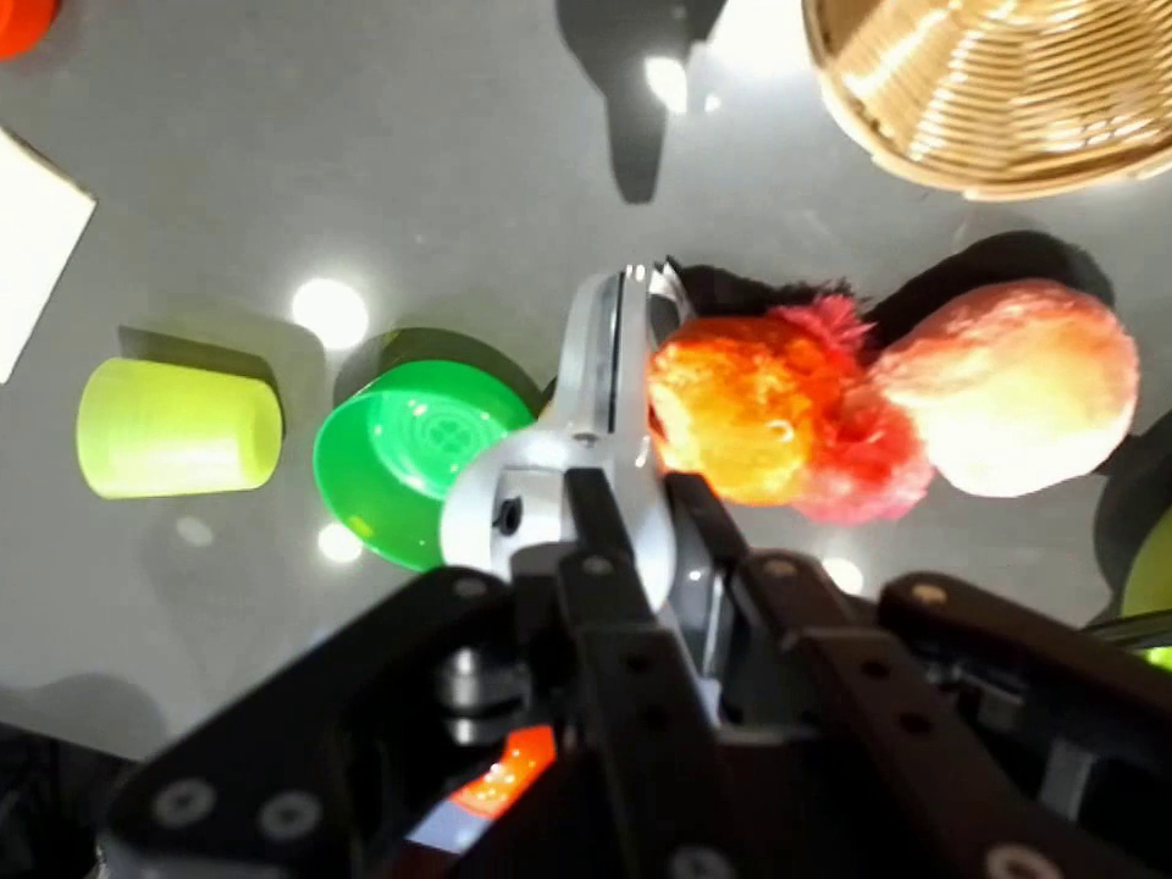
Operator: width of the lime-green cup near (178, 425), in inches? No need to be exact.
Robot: 3 inches
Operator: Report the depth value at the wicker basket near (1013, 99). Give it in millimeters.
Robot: 297 millimeters
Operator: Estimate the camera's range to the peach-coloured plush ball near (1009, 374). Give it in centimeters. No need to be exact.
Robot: 32 centimeters
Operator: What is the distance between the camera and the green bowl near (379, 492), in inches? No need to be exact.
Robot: 19 inches
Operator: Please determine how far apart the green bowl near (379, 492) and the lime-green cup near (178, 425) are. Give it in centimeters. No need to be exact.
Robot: 11 centimeters
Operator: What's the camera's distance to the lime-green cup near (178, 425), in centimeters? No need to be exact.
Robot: 45 centimeters
